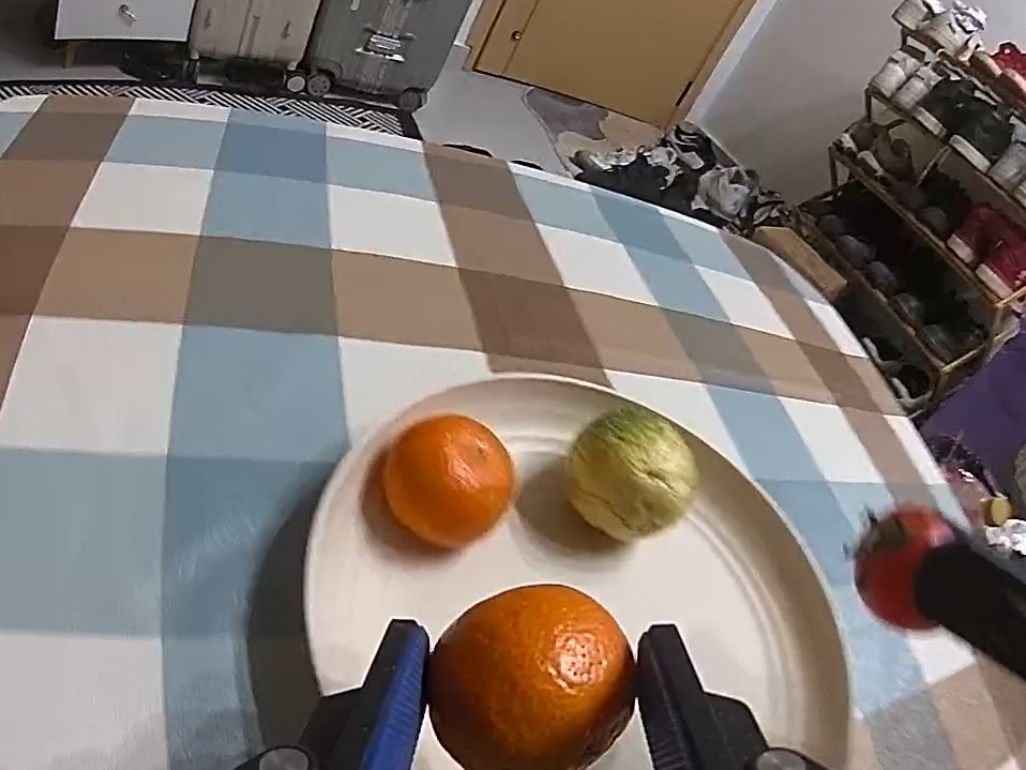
1. To centre the shoe rack located at <979, 194> in the photo, should the camera be panned left or right?
A. right B. left
A.
2. For someone facing the lens head-on, which arm, right or left, could reach the shoe rack located at <979, 194> without crossing their body?
A. left B. right
A.
